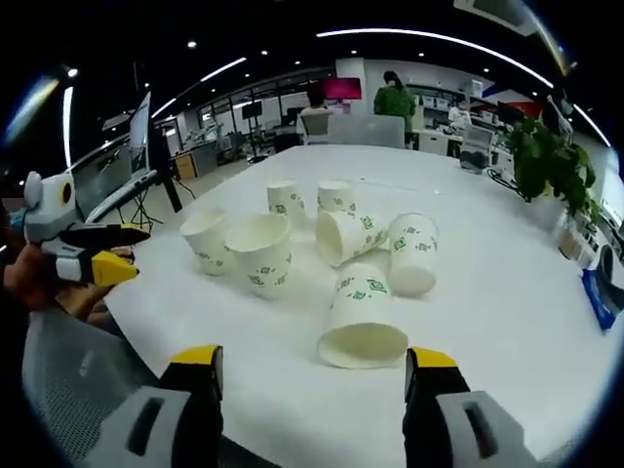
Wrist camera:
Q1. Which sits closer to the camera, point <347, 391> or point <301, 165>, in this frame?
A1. point <347, 391>

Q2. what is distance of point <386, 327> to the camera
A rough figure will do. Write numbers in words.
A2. one hundred thirty-three millimetres

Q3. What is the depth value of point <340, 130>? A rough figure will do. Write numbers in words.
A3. one thousand twenty-six millimetres

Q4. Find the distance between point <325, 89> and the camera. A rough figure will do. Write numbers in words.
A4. two thousand two hundred forty-seven millimetres

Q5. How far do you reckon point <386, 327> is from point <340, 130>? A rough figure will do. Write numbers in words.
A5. one thousand one hundred seventy-one millimetres

